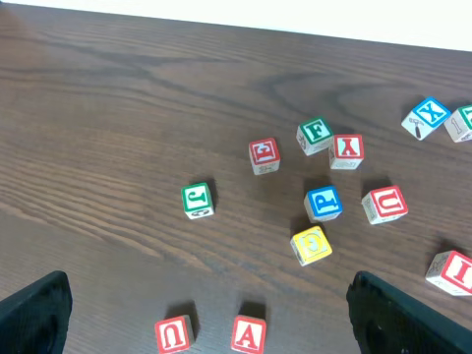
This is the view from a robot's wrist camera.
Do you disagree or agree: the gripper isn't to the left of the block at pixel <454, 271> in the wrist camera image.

disagree

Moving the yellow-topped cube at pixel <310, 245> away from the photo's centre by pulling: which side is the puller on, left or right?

right

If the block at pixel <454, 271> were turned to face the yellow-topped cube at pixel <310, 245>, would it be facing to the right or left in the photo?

left

